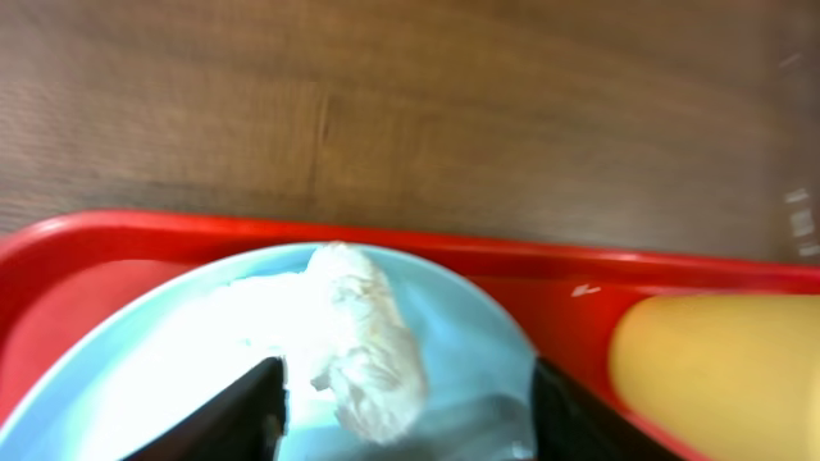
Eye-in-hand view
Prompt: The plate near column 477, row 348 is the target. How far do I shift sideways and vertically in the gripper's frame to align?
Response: right 2.5 cm; down 3.1 cm

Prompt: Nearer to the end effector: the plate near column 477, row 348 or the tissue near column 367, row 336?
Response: tissue

